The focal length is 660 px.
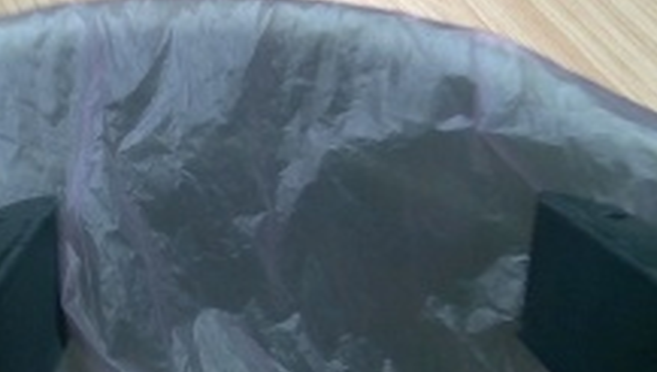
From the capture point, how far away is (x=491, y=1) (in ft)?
1.235

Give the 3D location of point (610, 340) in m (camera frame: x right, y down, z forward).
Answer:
(0.033, 0.019, 0.084)

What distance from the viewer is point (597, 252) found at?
0.281 ft

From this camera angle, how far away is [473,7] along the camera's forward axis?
0.373 m

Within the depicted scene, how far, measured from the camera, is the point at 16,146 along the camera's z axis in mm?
121

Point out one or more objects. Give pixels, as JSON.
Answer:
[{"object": "crumpled liner", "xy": [264, 170]}]

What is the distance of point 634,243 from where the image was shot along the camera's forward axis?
0.279 feet

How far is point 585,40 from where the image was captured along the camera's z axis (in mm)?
371

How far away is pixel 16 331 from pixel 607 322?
7.1 centimetres

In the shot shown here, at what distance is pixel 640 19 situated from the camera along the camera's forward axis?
383mm

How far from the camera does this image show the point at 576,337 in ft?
0.296

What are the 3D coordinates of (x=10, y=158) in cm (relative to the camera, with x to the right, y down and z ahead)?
(-6.3, -0.5, 12.3)
